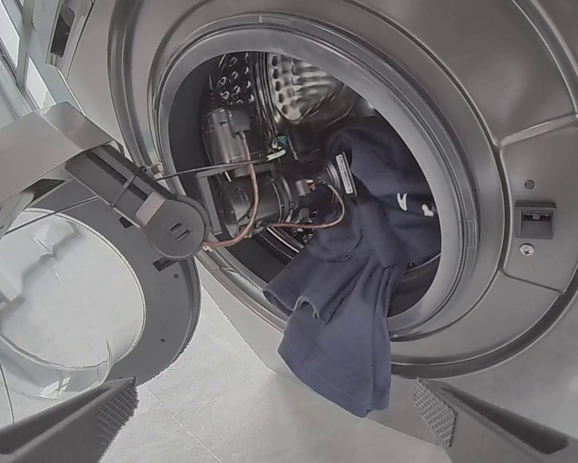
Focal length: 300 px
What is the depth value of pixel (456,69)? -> 118 millimeters
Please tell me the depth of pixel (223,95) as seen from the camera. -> 285 millimeters
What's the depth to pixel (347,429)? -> 498 millimeters
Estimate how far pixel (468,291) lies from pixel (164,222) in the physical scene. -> 235 millimeters
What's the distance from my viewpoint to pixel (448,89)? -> 126 millimeters
